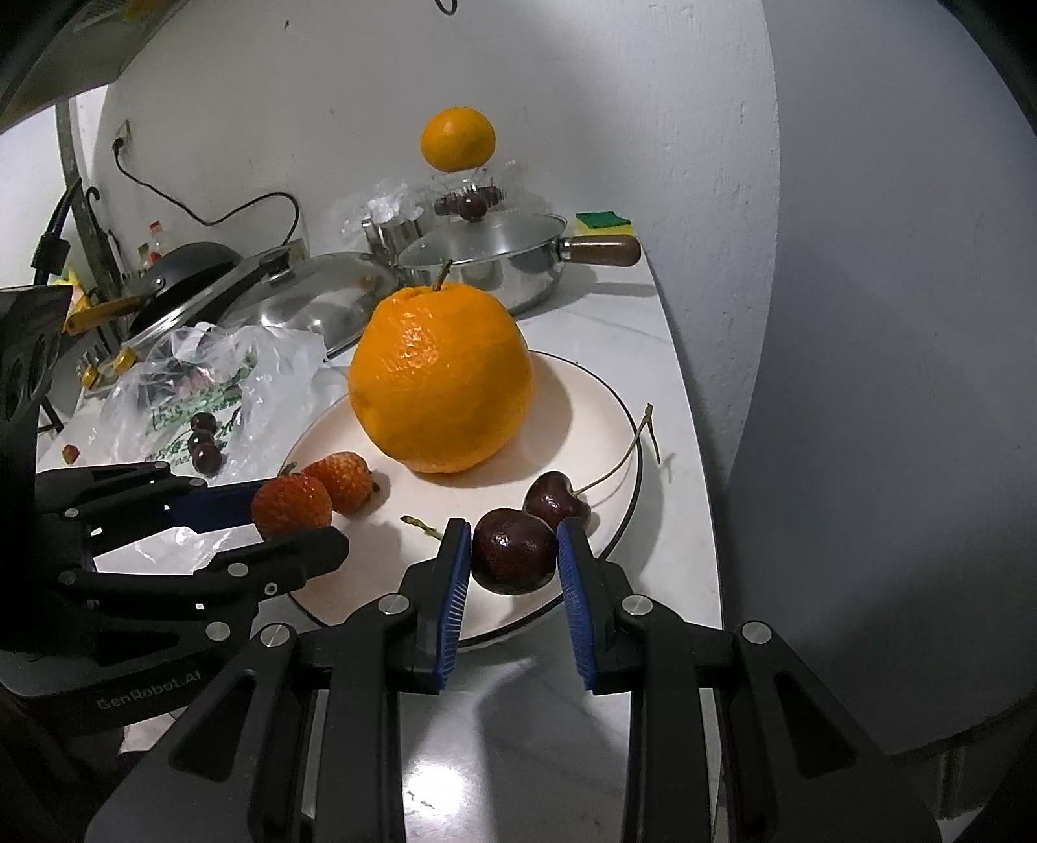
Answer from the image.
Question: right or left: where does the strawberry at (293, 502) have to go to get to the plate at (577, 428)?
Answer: right

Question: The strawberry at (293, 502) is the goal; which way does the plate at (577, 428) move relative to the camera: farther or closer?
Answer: closer

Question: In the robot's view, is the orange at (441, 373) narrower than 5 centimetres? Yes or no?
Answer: no

